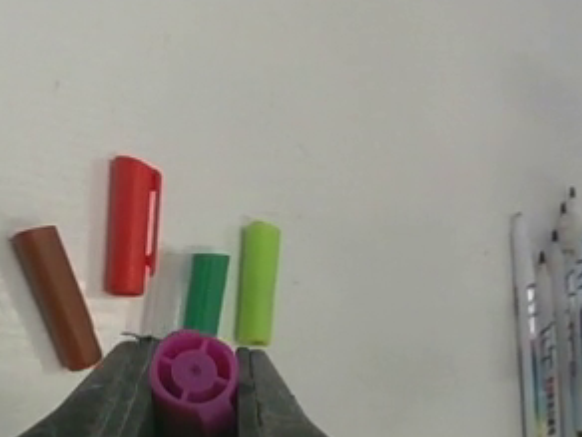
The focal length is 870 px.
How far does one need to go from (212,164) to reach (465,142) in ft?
0.587

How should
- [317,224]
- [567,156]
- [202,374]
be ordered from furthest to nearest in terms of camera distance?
[567,156]
[317,224]
[202,374]

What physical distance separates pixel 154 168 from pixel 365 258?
123 millimetres

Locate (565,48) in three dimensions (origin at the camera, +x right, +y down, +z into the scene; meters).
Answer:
(0.166, -0.103, 0.547)

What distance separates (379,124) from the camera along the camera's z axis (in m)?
0.377

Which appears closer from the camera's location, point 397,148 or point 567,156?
point 397,148

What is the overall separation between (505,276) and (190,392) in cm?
35.1

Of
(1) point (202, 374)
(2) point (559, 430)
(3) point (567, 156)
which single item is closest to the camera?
(1) point (202, 374)

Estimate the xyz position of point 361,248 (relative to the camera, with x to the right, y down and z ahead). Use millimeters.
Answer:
(28, 13, 354)

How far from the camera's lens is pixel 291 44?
0.338 m

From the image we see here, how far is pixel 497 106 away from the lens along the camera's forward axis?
46.4 cm

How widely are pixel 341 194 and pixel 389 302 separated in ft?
0.168

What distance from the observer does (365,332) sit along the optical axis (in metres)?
0.348

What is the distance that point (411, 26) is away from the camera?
40.7cm

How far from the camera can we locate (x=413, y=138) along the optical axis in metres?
0.396

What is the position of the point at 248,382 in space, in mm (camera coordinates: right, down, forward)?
(-6, 22, 117)

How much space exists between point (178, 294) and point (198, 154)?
0.159ft

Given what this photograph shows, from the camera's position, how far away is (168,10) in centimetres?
28.9

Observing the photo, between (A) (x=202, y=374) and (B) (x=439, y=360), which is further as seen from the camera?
(B) (x=439, y=360)

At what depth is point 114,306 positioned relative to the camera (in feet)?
0.832

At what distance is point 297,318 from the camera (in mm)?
317

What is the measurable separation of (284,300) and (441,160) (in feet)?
0.444

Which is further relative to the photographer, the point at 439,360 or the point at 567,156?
the point at 567,156
